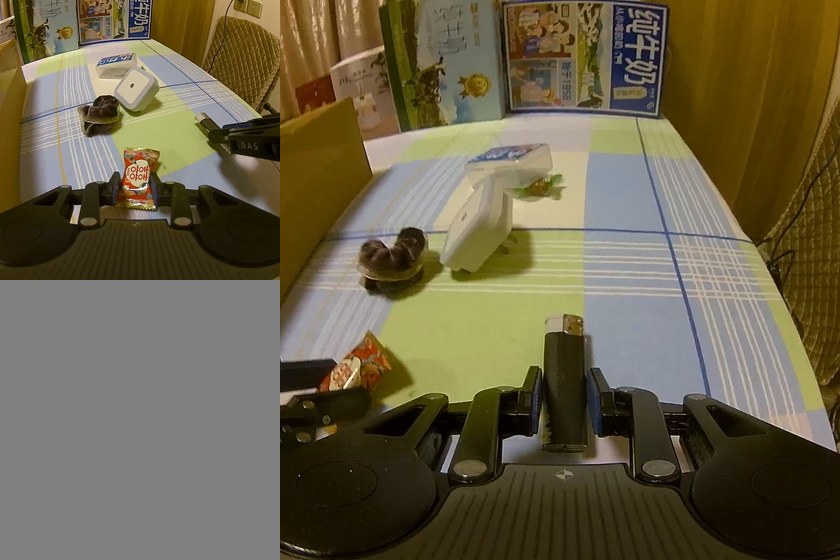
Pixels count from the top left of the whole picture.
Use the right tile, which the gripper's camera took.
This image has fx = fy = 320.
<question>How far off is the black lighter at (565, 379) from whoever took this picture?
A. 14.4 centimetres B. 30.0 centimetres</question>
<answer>A. 14.4 centimetres</answer>
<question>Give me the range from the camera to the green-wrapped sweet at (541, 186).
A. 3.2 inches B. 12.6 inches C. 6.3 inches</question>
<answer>B. 12.6 inches</answer>
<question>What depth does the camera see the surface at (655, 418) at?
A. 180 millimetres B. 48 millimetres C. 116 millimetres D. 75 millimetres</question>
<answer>D. 75 millimetres</answer>
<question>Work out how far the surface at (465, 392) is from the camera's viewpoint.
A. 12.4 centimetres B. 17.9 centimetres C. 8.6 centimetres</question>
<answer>B. 17.9 centimetres</answer>
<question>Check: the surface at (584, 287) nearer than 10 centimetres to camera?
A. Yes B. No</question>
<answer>B. No</answer>
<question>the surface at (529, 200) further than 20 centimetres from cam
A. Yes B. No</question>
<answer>A. Yes</answer>
